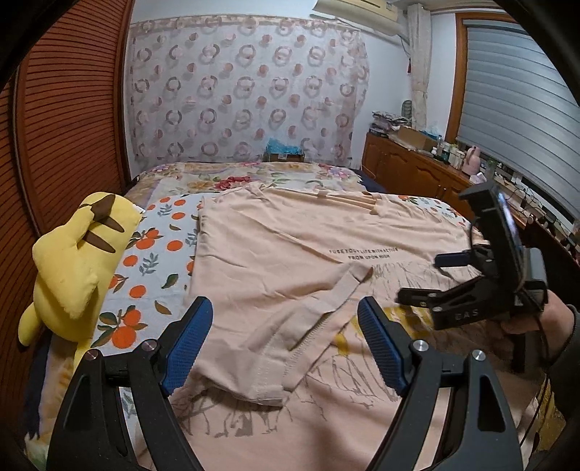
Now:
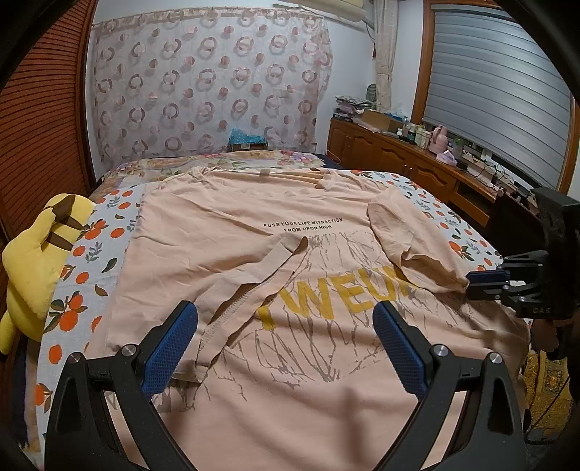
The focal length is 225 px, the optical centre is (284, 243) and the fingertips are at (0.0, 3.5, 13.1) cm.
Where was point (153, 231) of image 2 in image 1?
[221, 250]
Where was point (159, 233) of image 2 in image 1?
[227, 253]
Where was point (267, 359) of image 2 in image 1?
[344, 383]
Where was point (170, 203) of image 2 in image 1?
[233, 220]
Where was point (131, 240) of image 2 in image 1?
[197, 257]
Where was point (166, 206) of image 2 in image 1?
[230, 223]
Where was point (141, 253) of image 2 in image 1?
[212, 273]
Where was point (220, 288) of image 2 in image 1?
[303, 317]
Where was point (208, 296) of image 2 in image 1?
[291, 325]
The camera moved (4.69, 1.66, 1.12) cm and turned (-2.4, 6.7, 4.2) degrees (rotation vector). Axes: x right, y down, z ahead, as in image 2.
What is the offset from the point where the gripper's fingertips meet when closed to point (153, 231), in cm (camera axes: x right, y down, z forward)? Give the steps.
Same point in image 1: (221, 250)
Lens distortion: too large to triangulate
Depth: about 21.2 cm
Right of the camera: about -14.1 cm
Down from the camera: about -1.3 cm
From the fingertips = (right, down, depth) - fingertips = (-14.1, -1.3, 21.2) - (0.0, 3.5, 13.1) = (-14.1, -4.8, 8.1) cm
Is that point where the fingertips would close? no
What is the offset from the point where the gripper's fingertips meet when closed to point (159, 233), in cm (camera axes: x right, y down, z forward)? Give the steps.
Same point in image 1: (227, 253)
Lens distortion: too large to triangulate
Depth: about 21.3 cm
Right of the camera: about -13.4 cm
Down from the camera: about -1.1 cm
From the fingertips = (right, down, depth) - fingertips = (-13.4, -1.1, 21.3) - (0.0, 3.5, 13.1) = (-13.4, -4.6, 8.2) cm
Is that point where the fingertips would close? no
